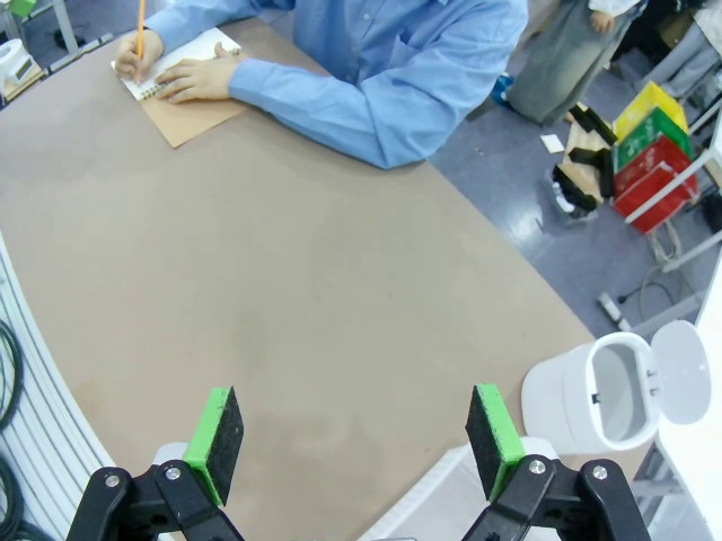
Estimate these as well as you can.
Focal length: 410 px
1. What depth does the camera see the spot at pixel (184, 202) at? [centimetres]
51.2 cm.
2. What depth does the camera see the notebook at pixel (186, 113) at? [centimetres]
56.7 cm.
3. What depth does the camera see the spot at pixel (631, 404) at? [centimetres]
43.1 cm.
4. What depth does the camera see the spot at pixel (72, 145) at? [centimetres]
51.2 cm.
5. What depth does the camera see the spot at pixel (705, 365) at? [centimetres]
33.3 cm.
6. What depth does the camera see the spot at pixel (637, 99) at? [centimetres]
197.9 cm.
